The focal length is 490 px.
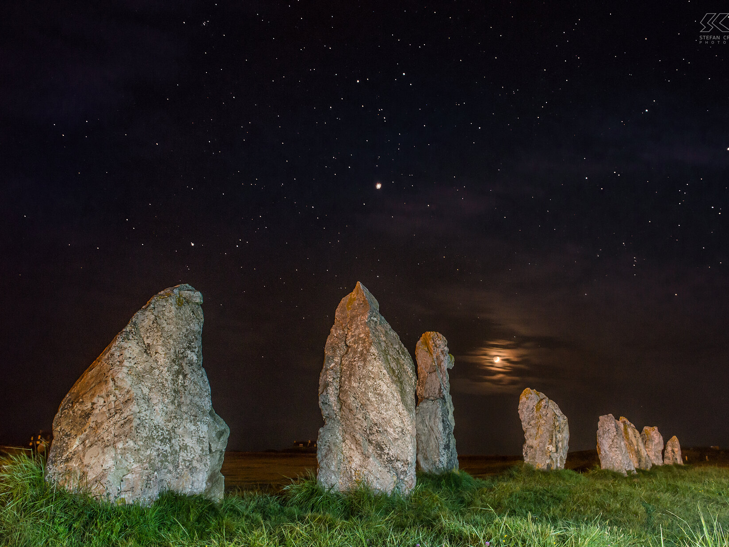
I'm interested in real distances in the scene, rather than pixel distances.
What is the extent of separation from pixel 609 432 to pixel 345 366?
20.1 meters

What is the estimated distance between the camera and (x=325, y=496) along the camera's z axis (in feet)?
31.5

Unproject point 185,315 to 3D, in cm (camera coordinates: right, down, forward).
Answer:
(-344, 82, 937)

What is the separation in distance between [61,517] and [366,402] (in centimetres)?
588

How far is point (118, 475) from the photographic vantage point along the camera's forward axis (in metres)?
7.61

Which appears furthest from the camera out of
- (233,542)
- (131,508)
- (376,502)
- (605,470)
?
(605,470)

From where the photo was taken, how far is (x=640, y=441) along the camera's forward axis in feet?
101

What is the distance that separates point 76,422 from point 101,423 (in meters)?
0.38

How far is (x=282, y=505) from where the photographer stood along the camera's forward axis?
30.9ft

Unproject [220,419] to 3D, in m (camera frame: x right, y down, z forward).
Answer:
(-2.81, 2.88, 9.53)

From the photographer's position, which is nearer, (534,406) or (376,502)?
(376,502)

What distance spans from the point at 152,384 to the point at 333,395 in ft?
13.6

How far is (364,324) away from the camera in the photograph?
11.6 metres

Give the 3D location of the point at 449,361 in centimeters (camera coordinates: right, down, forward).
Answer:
(379, 393, 2160)

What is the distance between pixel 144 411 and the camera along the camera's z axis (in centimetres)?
827

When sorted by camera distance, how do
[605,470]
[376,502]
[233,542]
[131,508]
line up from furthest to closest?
[605,470], [376,502], [131,508], [233,542]

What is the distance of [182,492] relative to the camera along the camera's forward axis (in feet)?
27.4

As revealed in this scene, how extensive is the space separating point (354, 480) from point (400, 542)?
4188 mm

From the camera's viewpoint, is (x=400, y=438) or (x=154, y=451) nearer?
(x=154, y=451)

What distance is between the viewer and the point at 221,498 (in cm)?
874

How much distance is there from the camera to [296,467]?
24791mm

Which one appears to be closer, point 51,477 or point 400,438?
point 51,477

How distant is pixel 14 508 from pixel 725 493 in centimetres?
1950
